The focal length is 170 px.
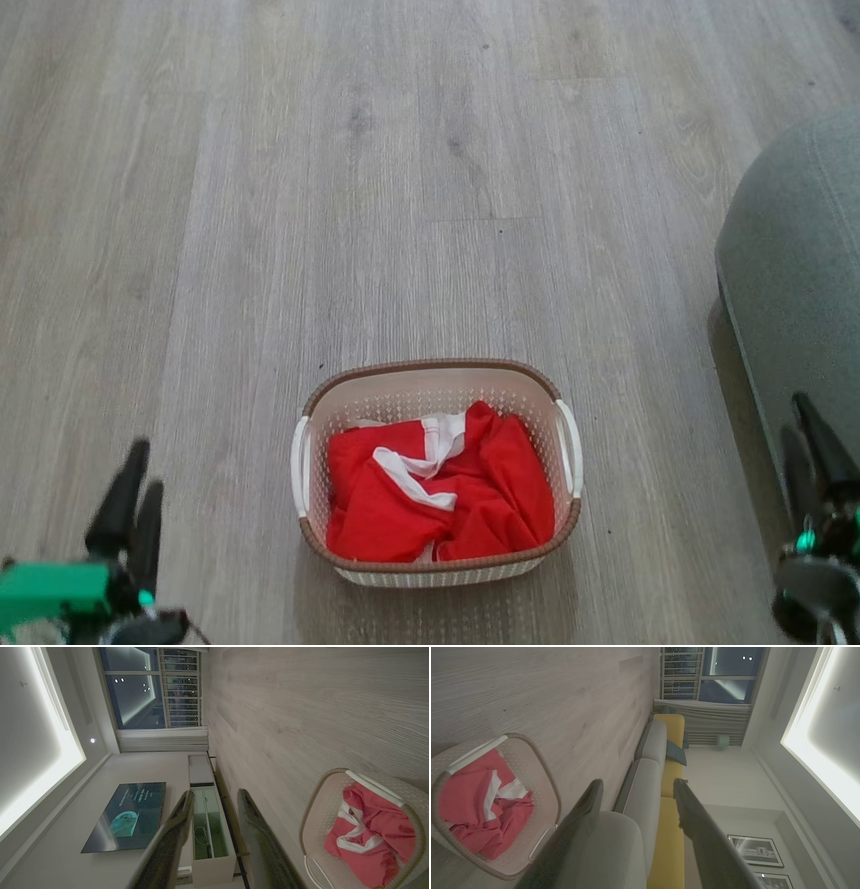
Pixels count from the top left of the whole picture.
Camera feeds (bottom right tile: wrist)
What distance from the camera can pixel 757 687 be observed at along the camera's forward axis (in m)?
3.634

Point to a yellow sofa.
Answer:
(671, 838)

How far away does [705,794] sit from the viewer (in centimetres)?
299.3

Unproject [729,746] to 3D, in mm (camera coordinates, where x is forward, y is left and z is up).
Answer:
(4407, -2170, 560)

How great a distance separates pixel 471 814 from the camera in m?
0.325

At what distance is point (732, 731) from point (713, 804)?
223.3cm

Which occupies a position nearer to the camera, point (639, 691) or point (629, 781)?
point (629, 781)

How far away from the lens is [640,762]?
2017 millimetres

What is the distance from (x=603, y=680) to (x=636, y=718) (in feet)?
3.623

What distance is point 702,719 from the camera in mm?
4064

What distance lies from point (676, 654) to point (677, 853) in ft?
12.433

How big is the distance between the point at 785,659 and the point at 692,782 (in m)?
3.079

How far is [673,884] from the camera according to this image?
5.005 feet

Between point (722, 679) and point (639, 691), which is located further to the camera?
point (722, 679)

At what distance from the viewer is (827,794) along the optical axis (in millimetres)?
2435

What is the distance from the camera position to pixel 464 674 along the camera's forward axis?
36.0cm

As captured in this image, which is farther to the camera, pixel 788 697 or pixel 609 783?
pixel 788 697

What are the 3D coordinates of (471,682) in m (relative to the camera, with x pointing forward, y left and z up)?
(0.376, 0.420, 0.207)
